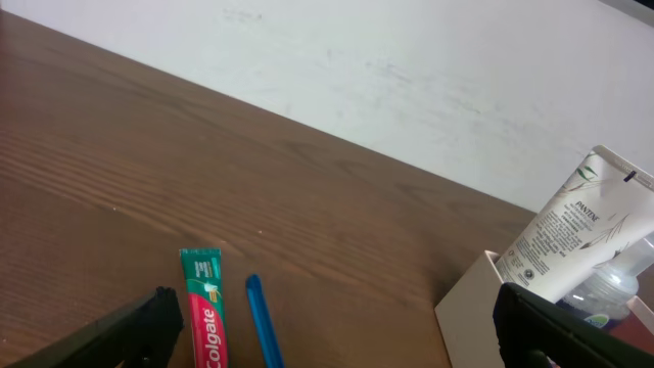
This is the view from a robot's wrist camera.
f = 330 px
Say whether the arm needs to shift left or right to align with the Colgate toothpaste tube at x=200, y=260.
In this image, the Colgate toothpaste tube at x=200, y=260 sits on the gripper's left.

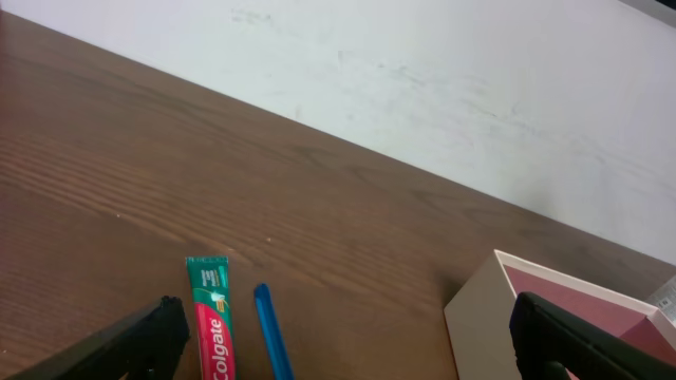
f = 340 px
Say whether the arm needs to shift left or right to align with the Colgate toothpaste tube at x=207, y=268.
In this image, the Colgate toothpaste tube at x=207, y=268 sits on the gripper's left.

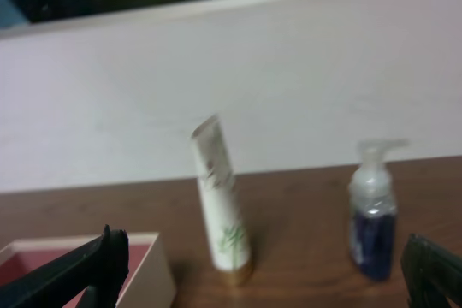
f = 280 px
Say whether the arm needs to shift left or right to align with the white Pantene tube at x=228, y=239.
In this image, the white Pantene tube at x=228, y=239 sits on the gripper's left.

